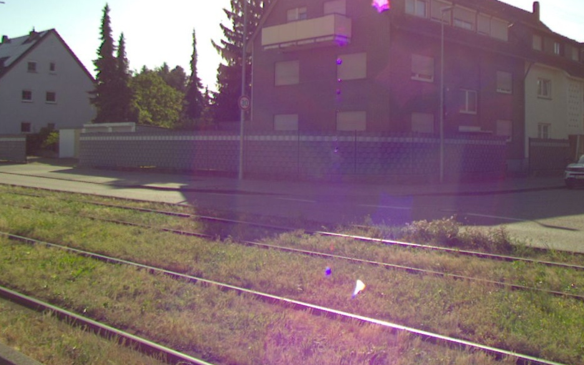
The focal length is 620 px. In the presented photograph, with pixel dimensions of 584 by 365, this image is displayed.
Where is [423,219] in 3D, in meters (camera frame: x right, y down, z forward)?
(2.83, 0.76, 13.30)

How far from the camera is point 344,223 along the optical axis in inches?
495

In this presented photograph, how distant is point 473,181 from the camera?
2715 centimetres

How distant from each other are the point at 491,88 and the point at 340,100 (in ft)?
31.5

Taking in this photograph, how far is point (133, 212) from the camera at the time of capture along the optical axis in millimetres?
13895

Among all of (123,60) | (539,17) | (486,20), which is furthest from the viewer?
(123,60)

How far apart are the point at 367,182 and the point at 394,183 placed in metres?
1.11

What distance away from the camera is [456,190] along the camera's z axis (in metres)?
23.6

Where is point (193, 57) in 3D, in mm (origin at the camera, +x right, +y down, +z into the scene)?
(-9914, -12207, 62588)

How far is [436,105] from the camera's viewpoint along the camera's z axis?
30.1 m

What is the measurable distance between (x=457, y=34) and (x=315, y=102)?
8276 mm

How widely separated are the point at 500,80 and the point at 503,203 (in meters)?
18.0

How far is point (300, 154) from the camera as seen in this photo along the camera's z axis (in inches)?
943

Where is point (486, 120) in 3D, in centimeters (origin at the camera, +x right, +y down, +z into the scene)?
(1071, -330, 3341)

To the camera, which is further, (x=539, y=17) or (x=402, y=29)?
(x=539, y=17)

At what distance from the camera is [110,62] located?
55914 millimetres

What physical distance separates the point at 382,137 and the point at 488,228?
12053mm

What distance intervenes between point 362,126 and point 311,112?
11.0 ft

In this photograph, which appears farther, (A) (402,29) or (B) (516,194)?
(A) (402,29)

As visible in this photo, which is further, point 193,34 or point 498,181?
point 193,34

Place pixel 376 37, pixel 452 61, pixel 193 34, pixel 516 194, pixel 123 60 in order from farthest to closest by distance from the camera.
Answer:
pixel 193 34, pixel 123 60, pixel 452 61, pixel 376 37, pixel 516 194

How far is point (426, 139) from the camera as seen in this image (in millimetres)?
24783

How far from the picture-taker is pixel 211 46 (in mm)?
55571
